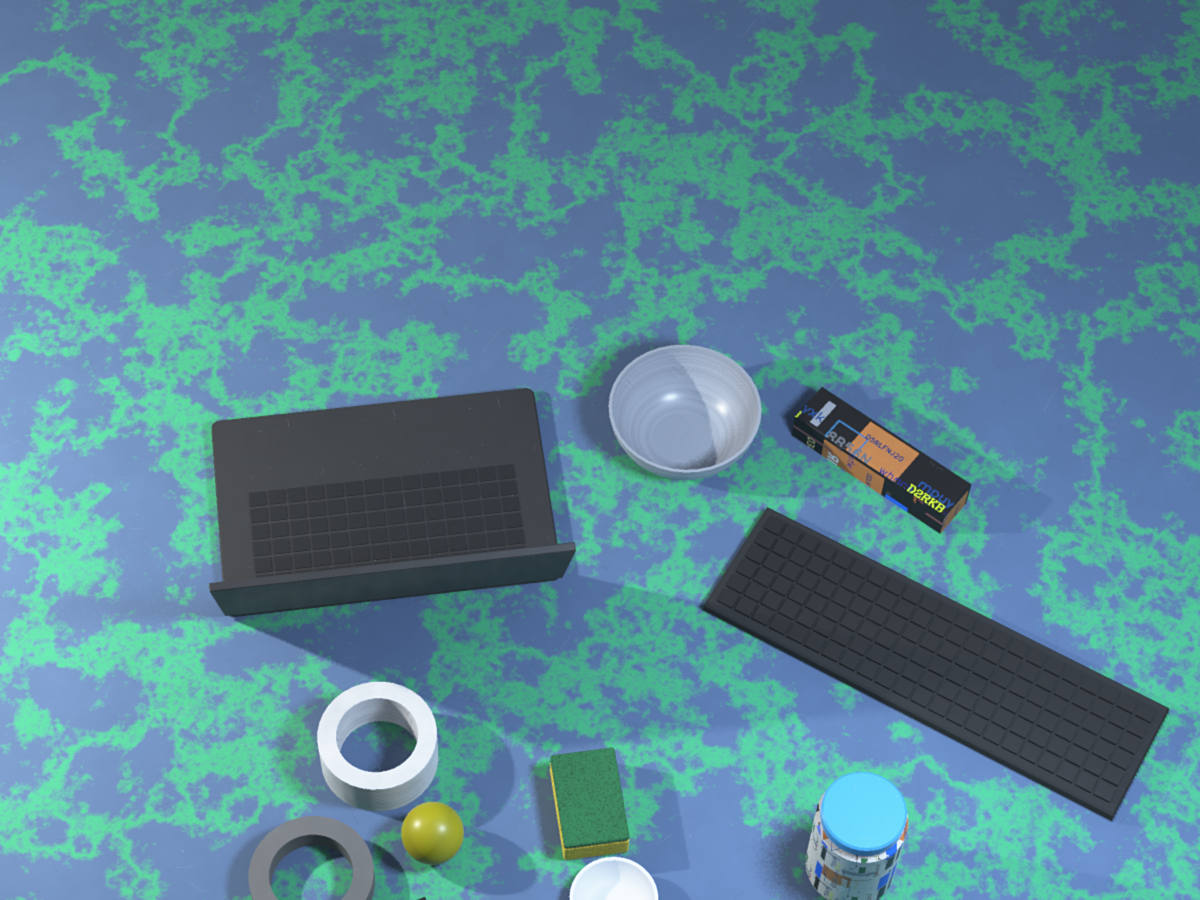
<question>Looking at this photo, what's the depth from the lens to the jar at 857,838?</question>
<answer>2.25 m</answer>
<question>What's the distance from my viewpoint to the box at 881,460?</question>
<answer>2.56 m</answer>
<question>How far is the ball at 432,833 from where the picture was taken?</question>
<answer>2.32 m</answer>
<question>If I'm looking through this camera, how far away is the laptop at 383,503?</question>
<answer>2.55 m</answer>
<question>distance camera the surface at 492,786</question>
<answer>2.40 m</answer>
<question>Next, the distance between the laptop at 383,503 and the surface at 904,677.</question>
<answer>0.54 m</answer>
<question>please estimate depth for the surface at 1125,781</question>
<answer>2.40 m</answer>
